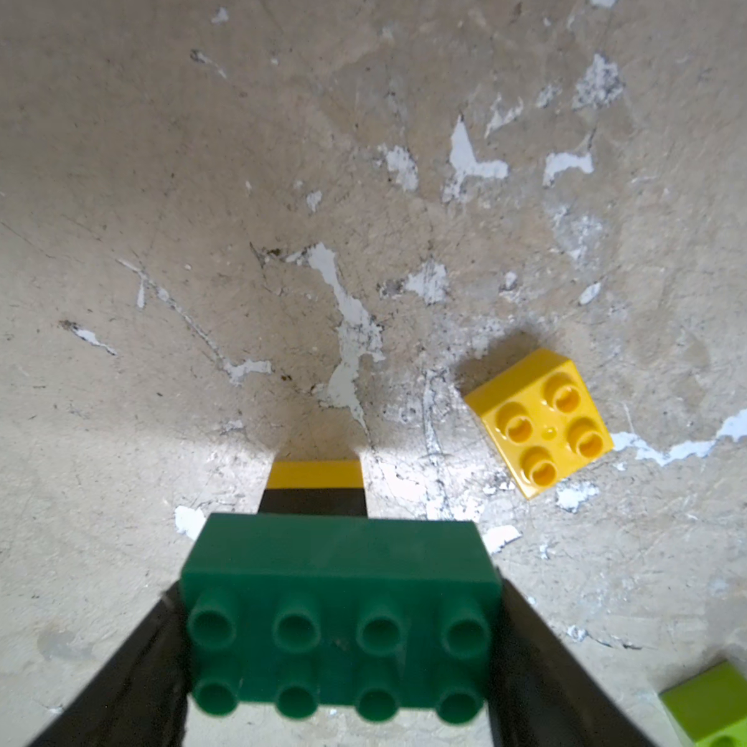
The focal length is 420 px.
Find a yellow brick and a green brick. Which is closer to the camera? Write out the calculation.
Yellow brick: at (535, 408), depth ≈ 12.8 cm
Green brick: at (344, 610), depth ≈ 8.0 cm
Depths: 8.0 < 12.8
Answer: green brick
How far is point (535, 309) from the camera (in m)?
0.141
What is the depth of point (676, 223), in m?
0.137
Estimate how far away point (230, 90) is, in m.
0.126
